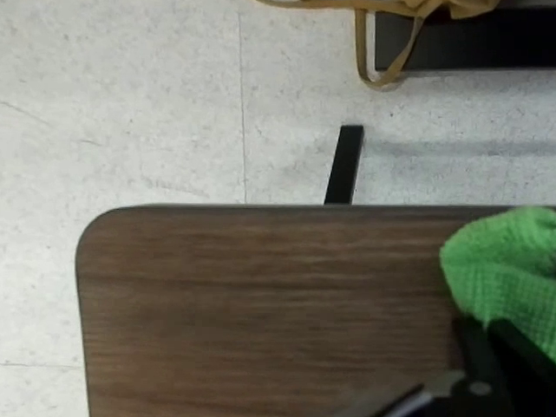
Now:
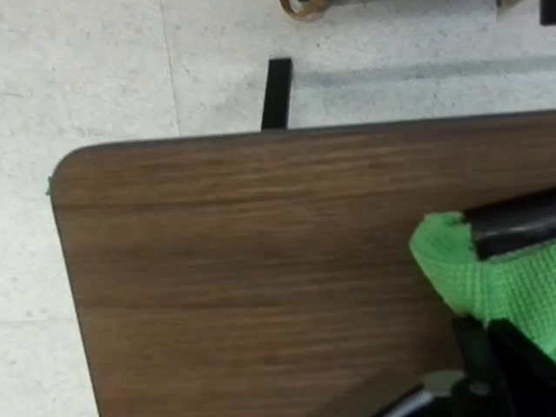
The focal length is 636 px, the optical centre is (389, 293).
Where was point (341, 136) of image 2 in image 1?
[426, 218]
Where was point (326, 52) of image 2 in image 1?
[399, 122]
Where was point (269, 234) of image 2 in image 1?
[325, 329]
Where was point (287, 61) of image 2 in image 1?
[359, 129]
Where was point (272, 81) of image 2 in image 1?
[343, 147]
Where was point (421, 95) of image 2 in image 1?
[493, 172]
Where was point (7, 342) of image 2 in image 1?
[50, 385]
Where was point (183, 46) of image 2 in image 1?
[258, 107]
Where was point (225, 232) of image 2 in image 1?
[271, 322]
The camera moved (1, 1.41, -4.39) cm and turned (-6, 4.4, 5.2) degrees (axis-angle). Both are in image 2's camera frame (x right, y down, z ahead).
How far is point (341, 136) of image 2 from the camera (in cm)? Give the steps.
In image 1: (426, 218)
Lens distortion: small
With the camera's turn undone = (426, 218) rotated by (6, -4.4, -5.2) degrees = (367, 149)
Shift in x = 367 - 341 = 26 px
Pixels from centre = 367 - 389 = -22 px
Depth = (focal length * move right - pixels from centre * move ahead) / shift = (636 * 1 - (-22) * (-4.39)) / 26 = (636 - 96.58) / 26 = 539.42 / 26 = 20.7 cm
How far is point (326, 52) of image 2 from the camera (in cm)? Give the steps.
In image 1: (399, 122)
Lens distortion: small
With the camera's turn undone = (399, 122) rotated by (6, -4.4, -5.2) degrees = (330, 50)
Shift in x = 330 - 326 = 4 px, too small to triangulate
Depth by eye ≈ 85.9 cm
